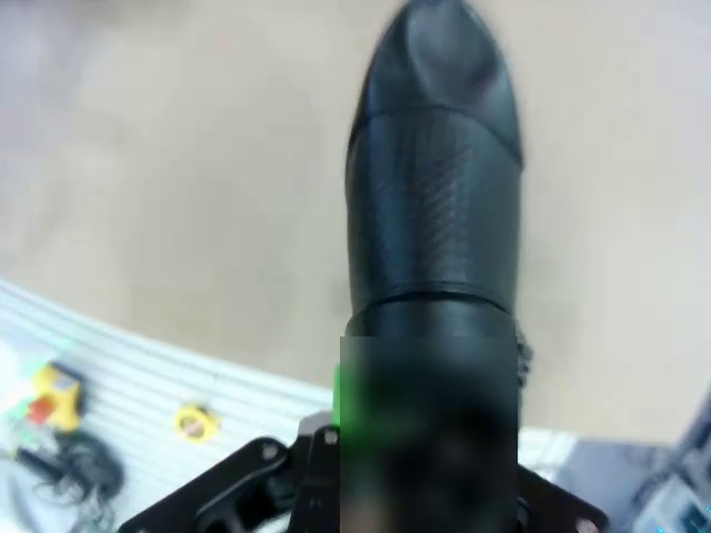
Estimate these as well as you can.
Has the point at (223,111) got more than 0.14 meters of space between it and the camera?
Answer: yes
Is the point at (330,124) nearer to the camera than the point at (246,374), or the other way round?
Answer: the point at (330,124)
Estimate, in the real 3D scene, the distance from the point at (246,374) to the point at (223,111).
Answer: 0.337 meters
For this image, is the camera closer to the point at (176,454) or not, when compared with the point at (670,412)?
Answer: no
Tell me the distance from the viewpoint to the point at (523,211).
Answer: 0.311 meters
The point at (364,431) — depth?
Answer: 0.098 meters
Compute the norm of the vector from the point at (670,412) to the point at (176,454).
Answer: 0.696 meters
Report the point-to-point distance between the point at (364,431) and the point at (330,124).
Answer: 0.256 meters
